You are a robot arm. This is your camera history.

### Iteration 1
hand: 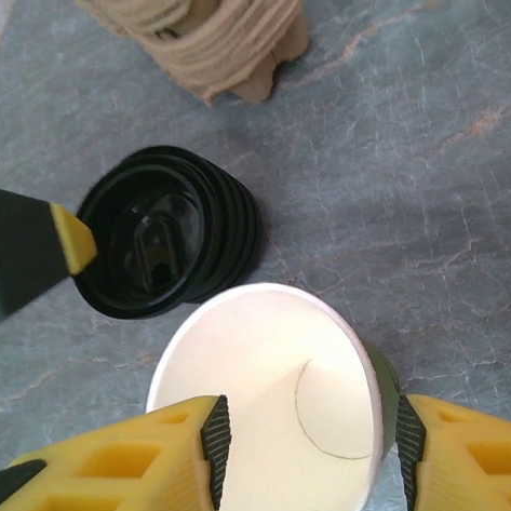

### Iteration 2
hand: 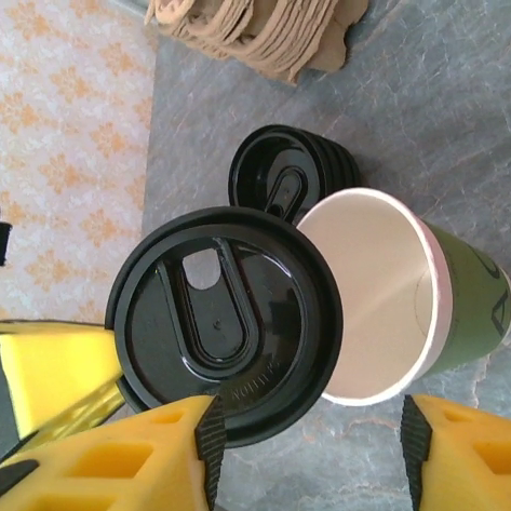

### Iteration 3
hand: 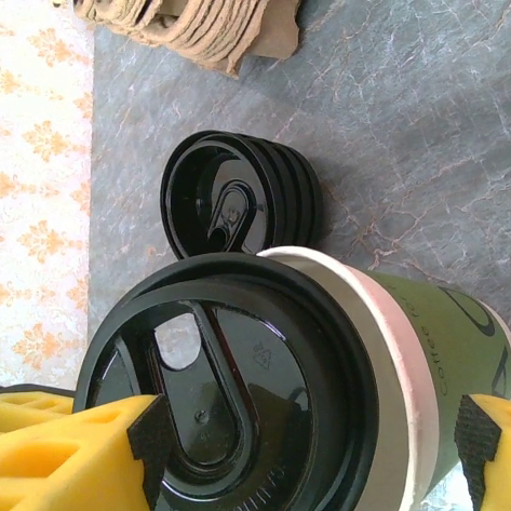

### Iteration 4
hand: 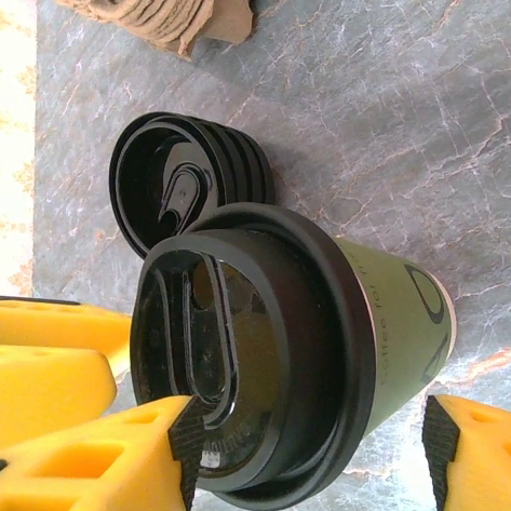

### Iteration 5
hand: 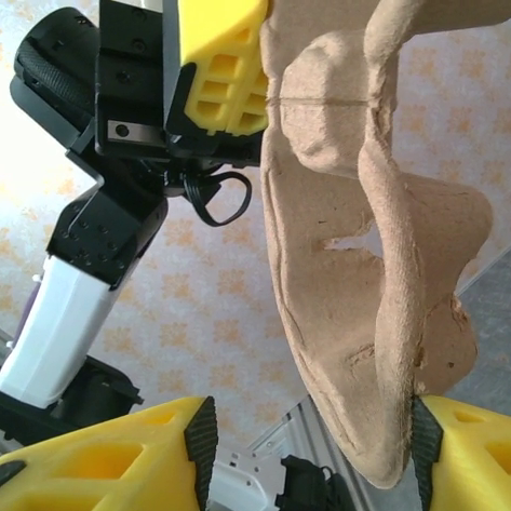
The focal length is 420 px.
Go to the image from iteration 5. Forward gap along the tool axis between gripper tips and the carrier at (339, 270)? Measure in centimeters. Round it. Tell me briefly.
Around 7 centimeters forward.
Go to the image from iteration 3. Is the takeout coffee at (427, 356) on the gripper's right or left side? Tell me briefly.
Right.
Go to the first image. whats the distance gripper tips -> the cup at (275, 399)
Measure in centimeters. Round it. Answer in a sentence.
It measures 14 centimeters.
